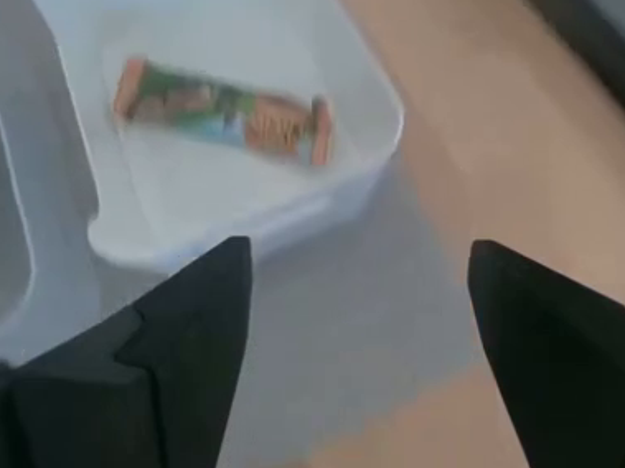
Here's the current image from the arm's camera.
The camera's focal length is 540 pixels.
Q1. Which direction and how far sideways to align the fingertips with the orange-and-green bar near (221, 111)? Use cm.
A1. 6 centimeters left

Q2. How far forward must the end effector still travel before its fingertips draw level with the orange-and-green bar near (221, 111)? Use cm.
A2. roughly 20 centimeters

